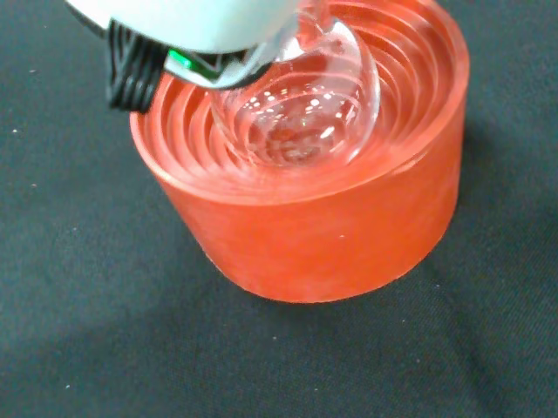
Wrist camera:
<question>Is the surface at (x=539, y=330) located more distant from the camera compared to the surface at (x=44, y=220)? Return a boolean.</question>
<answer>false</answer>
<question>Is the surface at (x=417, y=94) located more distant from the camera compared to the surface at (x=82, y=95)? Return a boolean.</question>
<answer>false</answer>
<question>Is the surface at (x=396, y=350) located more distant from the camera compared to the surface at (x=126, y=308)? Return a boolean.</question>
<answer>false</answer>
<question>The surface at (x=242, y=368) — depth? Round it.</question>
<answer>6 in</answer>
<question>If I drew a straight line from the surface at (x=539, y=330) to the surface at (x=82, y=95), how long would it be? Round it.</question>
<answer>8 in</answer>
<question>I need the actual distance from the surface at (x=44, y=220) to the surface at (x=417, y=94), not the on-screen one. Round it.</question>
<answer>6 in</answer>
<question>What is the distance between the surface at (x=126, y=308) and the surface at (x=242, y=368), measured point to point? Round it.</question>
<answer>2 in</answer>
